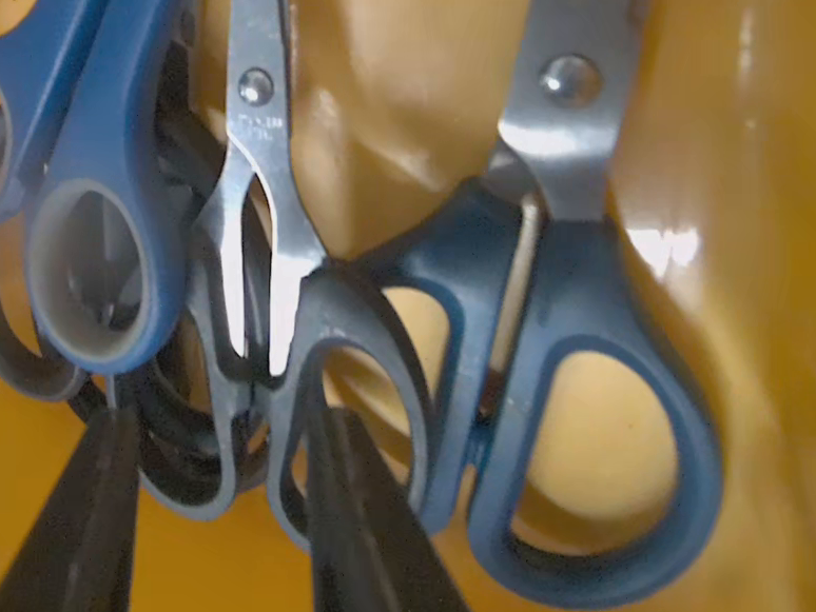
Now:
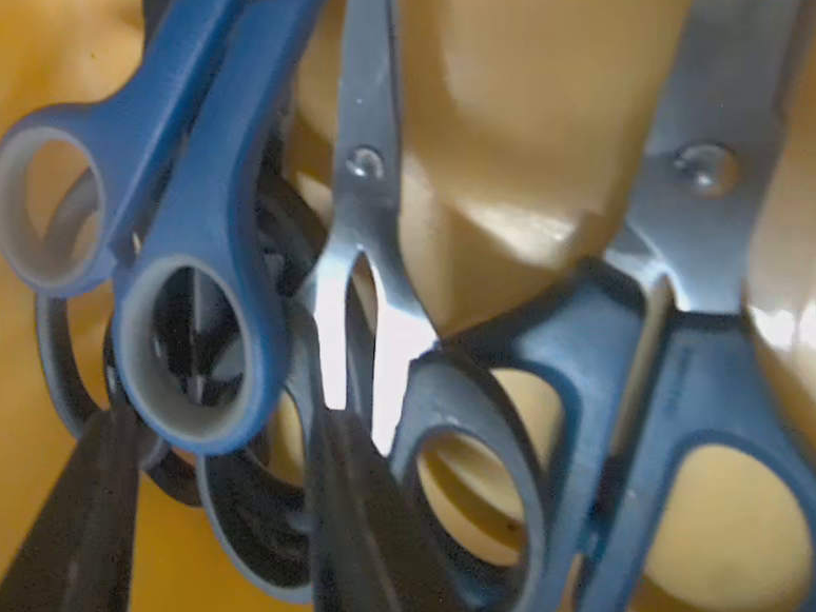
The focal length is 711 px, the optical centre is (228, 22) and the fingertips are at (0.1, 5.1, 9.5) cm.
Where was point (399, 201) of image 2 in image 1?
[289, 123]
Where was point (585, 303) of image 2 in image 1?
[467, 221]
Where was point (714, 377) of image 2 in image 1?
[582, 283]
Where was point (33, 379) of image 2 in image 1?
out of view
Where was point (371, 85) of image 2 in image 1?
[260, 8]
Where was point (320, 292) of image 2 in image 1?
[219, 216]
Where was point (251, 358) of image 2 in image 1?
[148, 276]
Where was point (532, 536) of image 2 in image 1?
[416, 445]
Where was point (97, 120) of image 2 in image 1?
[3, 50]
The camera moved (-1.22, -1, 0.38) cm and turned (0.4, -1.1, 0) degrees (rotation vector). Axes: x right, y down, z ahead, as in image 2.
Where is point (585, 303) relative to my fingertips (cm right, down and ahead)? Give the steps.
In image 1: (467, 221)
Lens distortion: small
Without the rotation = (467, 221) rotated by (-0.4, 1.1, 0) degrees = (483, 228)
Shift in x = 483 - 585 = -102 px
Pixels from centre = 483 - 228 = 255 px
Depth = (focal length * move right - pixels from centre * move ahead) / shift = (711 * (-1.22) - 255 * 0.38) / (-102) = (-867.42 - 96.9) / (-102) = -964.32 / (-102) = 9.5 cm
Right of the camera ~ 4.8 cm
Down from the camera ~ 3.5 cm
From the fingertips = (right, down, depth) - fingertips = (4.8, 3.5, 9.5) - (0.1, 5.1, 9.5) = (4.7, -1.6, 0.0) cm
Is that point where the fingertips would close? maybe
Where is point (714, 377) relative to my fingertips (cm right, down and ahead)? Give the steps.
In image 1: (582, 283)
Lens distortion: small
Without the rotation = (582, 283) rotated by (-0.4, 1.1, 0) degrees = (600, 291)
Shift in x = 600 - 714 = -114 px
Pixels from centre = 600 - 228 = 372 px
Depth = (focal length * move right - pixels from centre * move ahead) / shift = (711 * (-1.22) - 372 * 0.38) / (-114) = (-867.42 - 141.36) / (-114) = -1008.78 / (-114) = 8.8 cm
Right of the camera ~ 6.1 cm
Down from the camera ~ 4.1 cm
From the fingertips = (right, down, depth) - fingertips = (6.1, 4.1, 8.8) - (0.1, 5.1, 9.5) = (6.0, -1.0, -0.7) cm
Is that point where the fingertips would close? no
